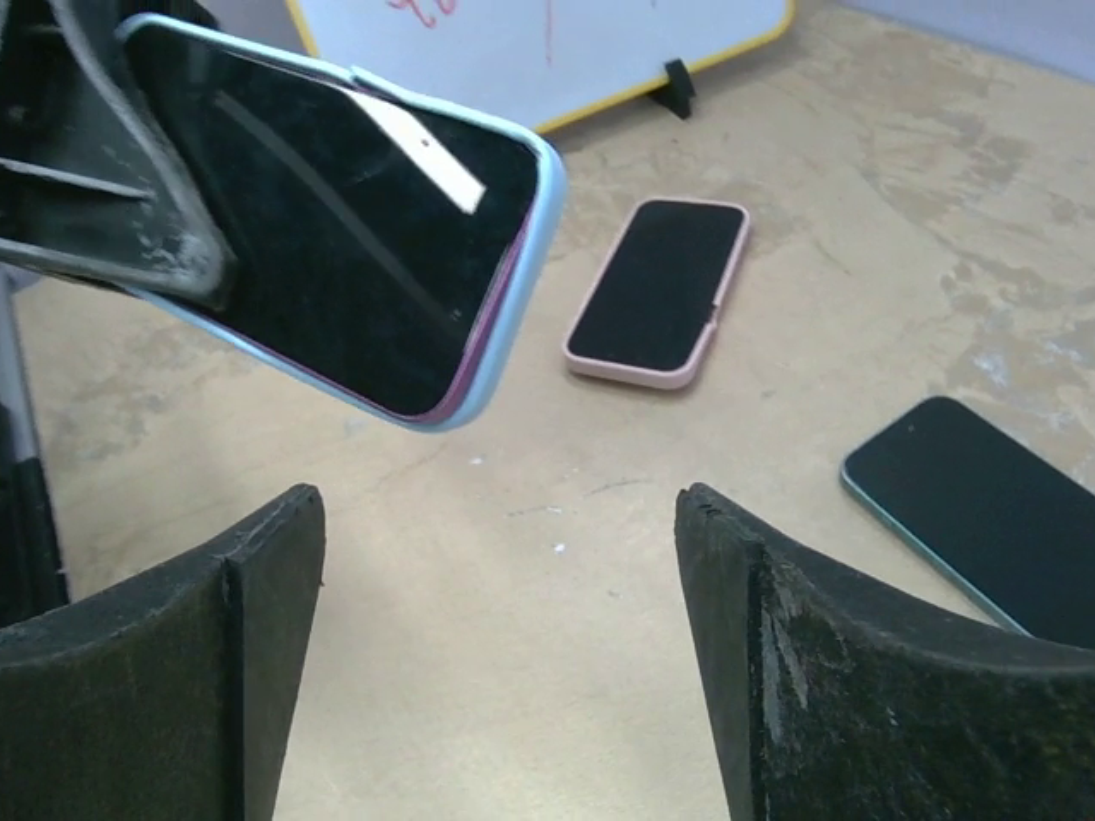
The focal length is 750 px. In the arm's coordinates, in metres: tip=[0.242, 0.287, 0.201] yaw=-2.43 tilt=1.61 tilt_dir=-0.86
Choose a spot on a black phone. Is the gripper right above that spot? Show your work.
Black phone: at (1071, 573)
Spot straight below the gripper: (612, 771)
Offset right in the image ≈ 0.189 m
Offset up in the image ≈ 0.059 m
Image right, in the arm's axes = (cos(yaw), sin(yaw)) = (cos(-2.43), sin(-2.43)) = (-0.757, -0.653)
Image up, in the arm's axes = (-sin(yaw), cos(yaw)) = (0.653, -0.757)
Move = offset right * image right + offset up * image up = 0.189 * (-0.757, -0.653) + 0.059 * (0.653, -0.757) = (-0.105, -0.168) m
New position = tip + move = (0.242, 0.287) + (-0.105, -0.168) = (0.137, 0.119) m
Length of the move = sqrt((-0.105)^2 + (-0.168)^2) = 0.198 m
Lined up (within 0.02 m)? 0.198 >= 0.02, so no
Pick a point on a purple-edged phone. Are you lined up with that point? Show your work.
Purple-edged phone: at (385, 195)
Spot straight below the gripper: (612, 771)
Offset right in the image ≈ -0.022 m
Offset up in the image ≈ 0.072 m
Image right, in the arm's axes = (cos(yaw), sin(yaw)) = (cos(-2.43), sin(-2.43)) = (-0.757, -0.653)
Image up, in the arm's axes = (-sin(yaw), cos(yaw)) = (0.653, -0.757)
Move = offset right * image right + offset up * image up = -0.022 * (-0.757, -0.653) + 0.072 * (0.653, -0.757) = (0.064, -0.040) m
New position = tip + move = (0.242, 0.287) + (0.064, -0.040) = (0.306, 0.247) m
Length of the move = sqrt(0.064^2 + (-0.040)^2) = 0.075 m
Lined up (within 0.02 m)? 0.075 >= 0.02, so no
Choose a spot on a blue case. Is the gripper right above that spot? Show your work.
Blue case: at (546, 204)
Spot straight below the gripper: (612, 771)
Offset right in the image ≈ 0.015 m (as if seen from straight overhead; perspective puts the point's pixel left of the landing spot)
Offset up in the image ≈ 0.059 m
Image right, in the arm's axes = (cos(yaw), sin(yaw)) = (cos(-2.43), sin(-2.43)) = (-0.757, -0.653)
Image up, in the arm's axes = (-sin(yaw), cos(yaw)) = (0.653, -0.757)
Move = offset right * image right + offset up * image up = 0.015 * (-0.757, -0.653) + 0.059 * (0.653, -0.757) = (0.027, -0.054) m
New position = tip + move = (0.242, 0.287) + (0.027, -0.054) = (0.269, 0.233) m
Length of the move = sqrt(0.027^2 + (-0.054)^2) = 0.060 m
Lined up (within 0.02 m)? 0.060 >= 0.02, so no
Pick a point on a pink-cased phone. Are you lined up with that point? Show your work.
Pink-cased phone: at (673, 377)
Spot straight below the gripper: (612, 771)
Offset right in the image ≈ 0.050 m
Offset up in the image ≈ 0.187 m
Image right, in the arm's axes = (cos(yaw), sin(yaw)) = (cos(-2.43), sin(-2.43)) = (-0.757, -0.653)
Image up, in the arm's axes = (-sin(yaw), cos(yaw)) = (0.653, -0.757)
Move = offset right * image right + offset up * image up = 0.050 * (-0.757, -0.653) + 0.187 * (0.653, -0.757) = (0.084, -0.174) m
New position = tip + move = (0.242, 0.287) + (0.084, -0.174) = (0.326, 0.113) m
Length of the move = sqrt(0.084^2 + (-0.174)^2) = 0.193 m
Lined up (within 0.02 m)? 0.193 >= 0.02, so no
